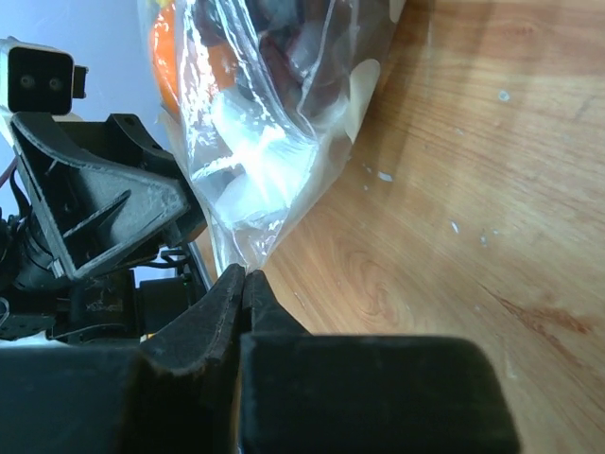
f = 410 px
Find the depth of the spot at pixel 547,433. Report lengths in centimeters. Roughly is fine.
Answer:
11 centimeters
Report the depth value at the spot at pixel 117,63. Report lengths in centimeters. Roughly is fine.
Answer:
58 centimeters
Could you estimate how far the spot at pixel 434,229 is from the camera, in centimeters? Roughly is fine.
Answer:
14 centimeters
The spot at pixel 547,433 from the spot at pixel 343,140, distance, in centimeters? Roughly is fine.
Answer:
11 centimeters
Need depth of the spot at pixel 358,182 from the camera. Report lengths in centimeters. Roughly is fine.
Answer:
18 centimeters
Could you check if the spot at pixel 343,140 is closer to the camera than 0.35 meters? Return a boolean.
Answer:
True
